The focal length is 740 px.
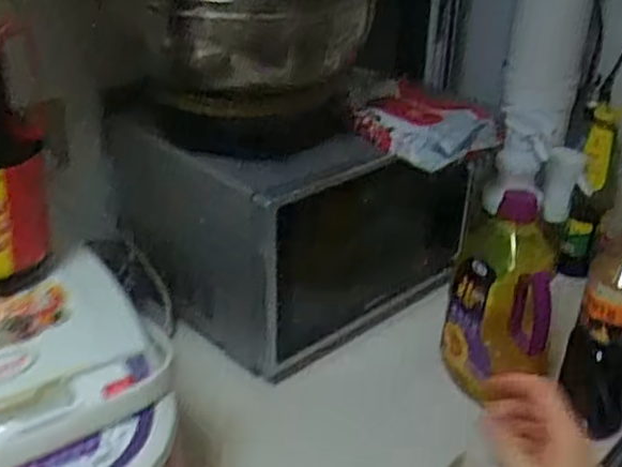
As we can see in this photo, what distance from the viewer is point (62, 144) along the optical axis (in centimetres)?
92.2

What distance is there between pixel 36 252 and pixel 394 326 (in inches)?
20.01

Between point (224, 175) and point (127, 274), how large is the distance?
293mm

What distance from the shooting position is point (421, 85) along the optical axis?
1044mm

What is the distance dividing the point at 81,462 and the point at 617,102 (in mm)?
922

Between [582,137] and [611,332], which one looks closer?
[611,332]

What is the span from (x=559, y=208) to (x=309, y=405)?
1.595 ft

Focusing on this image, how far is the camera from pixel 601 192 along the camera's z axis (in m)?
1.118

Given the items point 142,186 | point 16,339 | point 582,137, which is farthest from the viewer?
point 582,137

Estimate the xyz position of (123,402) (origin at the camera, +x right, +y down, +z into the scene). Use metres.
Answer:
(-0.147, 0.133, 0.594)

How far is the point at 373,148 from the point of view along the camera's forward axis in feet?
3.150

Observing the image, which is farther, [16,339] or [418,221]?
[418,221]

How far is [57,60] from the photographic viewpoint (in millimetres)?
788

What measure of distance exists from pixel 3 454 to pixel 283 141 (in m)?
0.531

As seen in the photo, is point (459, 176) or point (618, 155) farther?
point (618, 155)

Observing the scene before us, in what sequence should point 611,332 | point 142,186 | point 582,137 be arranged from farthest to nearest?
point 582,137
point 142,186
point 611,332

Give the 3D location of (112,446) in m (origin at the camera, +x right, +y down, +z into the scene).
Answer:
(-0.154, 0.166, 0.588)

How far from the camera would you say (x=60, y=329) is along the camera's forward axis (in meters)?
0.632

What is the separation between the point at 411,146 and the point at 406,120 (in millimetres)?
63

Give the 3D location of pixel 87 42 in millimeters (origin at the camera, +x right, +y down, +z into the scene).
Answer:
(-209, -179, 706)

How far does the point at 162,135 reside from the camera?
87.3 centimetres

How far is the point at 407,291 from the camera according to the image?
1073 mm

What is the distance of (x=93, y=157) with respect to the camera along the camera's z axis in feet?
3.036
